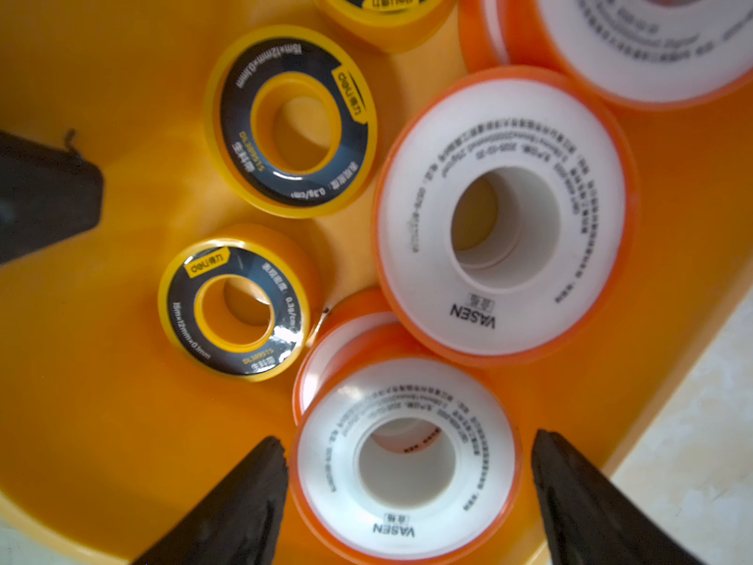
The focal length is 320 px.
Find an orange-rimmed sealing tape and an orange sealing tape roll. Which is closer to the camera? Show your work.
Orange-rimmed sealing tape: at (658, 53), depth ≈ 7.6 cm
Orange sealing tape roll: at (416, 507), depth ≈ 10.1 cm
Compare the depths: 7.6 < 10.1
Closer: orange-rimmed sealing tape
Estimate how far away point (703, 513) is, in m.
0.189
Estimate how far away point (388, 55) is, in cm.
11.8
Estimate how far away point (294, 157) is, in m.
0.124
